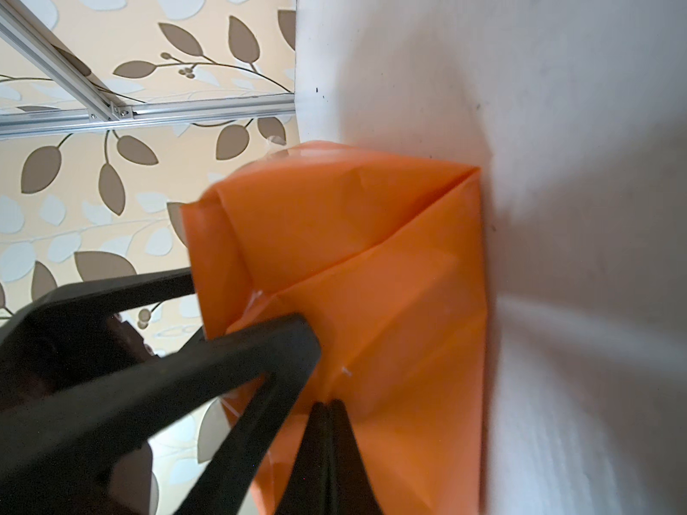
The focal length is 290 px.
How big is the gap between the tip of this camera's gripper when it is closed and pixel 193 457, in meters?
0.752

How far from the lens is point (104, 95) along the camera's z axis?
0.567 metres

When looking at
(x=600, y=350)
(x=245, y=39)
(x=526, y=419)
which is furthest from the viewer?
(x=245, y=39)

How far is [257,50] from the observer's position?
1.749ft

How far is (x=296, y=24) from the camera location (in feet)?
1.481

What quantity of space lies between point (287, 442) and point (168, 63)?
67.5cm

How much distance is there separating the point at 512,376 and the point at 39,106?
91.4cm

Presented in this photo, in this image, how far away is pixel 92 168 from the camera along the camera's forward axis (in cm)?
63.0

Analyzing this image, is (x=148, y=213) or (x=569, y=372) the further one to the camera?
(x=148, y=213)

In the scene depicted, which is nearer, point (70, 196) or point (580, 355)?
point (580, 355)

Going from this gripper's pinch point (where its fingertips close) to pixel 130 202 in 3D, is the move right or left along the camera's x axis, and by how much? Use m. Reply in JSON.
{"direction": "left", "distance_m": 0.492}

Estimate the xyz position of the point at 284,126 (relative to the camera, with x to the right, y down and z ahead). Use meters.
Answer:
(-0.152, -0.312, 0.718)

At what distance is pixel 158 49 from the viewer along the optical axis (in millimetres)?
486

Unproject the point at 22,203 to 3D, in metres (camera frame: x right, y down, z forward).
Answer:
(-0.716, -0.112, 0.600)

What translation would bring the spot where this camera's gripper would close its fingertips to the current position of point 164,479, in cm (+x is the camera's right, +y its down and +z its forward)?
(-39.8, 41.8, 54.1)

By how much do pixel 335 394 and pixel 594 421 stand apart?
6.4 centimetres

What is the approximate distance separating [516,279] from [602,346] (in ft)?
0.080

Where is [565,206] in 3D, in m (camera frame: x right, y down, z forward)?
(0.049, -0.011, 0.066)

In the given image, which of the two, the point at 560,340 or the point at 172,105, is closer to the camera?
the point at 560,340

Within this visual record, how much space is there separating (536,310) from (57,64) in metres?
0.712

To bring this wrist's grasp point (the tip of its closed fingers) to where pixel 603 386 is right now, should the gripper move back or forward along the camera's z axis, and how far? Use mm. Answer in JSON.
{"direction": "back", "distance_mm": 30}

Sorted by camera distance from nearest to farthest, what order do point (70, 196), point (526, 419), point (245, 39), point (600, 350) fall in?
1. point (600, 350)
2. point (526, 419)
3. point (245, 39)
4. point (70, 196)

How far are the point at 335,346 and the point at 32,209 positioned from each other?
2.854 ft

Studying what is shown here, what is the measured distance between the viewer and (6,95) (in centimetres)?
52.9

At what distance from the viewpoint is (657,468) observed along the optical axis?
5.8 cm

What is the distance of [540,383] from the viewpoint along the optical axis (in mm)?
82

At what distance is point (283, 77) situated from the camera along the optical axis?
61.9cm
